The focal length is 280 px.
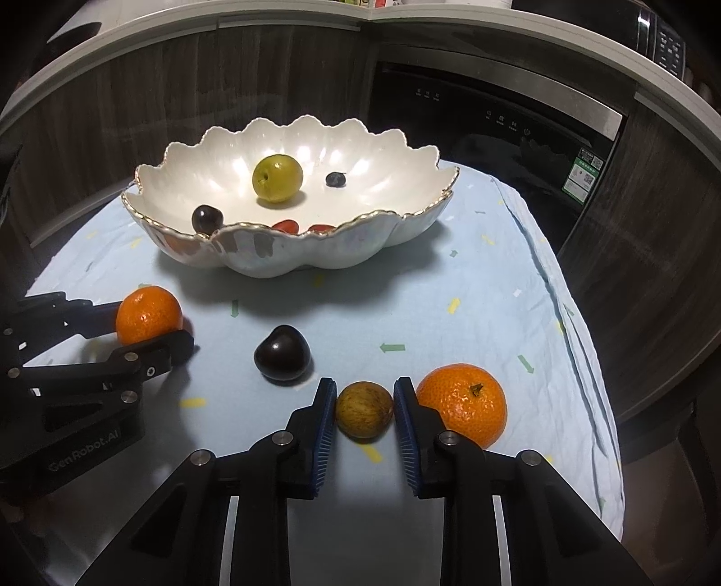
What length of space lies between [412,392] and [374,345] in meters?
0.06

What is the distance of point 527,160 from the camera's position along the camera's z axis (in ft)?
1.17

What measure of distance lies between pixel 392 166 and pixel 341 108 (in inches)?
20.60

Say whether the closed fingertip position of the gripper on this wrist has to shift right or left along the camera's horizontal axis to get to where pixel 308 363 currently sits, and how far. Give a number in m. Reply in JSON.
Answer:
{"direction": "left", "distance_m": 0.029}

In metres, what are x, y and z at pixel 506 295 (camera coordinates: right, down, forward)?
(0.114, -0.014, 0.200)

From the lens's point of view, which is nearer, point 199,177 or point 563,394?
point 563,394

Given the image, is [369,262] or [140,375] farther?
[369,262]

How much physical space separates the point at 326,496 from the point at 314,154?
1.108 feet

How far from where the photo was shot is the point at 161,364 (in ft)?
0.35

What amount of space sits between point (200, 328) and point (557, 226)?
0.50 meters

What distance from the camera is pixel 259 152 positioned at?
280 mm

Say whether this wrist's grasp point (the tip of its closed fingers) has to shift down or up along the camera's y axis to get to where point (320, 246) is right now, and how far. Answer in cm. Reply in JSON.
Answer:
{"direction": "up", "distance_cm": 6.9}

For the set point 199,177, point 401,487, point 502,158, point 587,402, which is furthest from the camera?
point 502,158

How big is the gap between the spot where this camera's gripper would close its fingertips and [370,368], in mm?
21

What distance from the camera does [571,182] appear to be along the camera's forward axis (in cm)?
30.6

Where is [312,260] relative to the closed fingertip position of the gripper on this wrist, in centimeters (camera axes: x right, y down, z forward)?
(-2.9, -6.5, 2.0)

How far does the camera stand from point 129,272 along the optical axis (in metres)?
0.17

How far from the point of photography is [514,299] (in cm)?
19.8

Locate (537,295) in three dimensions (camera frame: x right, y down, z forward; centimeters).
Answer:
(14.9, -1.4, 20.4)

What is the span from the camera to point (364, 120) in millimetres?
632

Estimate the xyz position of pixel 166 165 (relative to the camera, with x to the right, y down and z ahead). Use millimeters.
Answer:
(-193, -143, 191)

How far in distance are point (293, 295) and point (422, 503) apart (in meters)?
0.14

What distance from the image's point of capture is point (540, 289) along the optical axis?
0.21m

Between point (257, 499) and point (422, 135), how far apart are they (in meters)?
0.66

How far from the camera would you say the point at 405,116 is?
524 mm

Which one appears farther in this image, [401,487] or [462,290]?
[462,290]

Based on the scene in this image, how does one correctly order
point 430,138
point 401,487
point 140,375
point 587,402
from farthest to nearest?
point 430,138
point 587,402
point 401,487
point 140,375
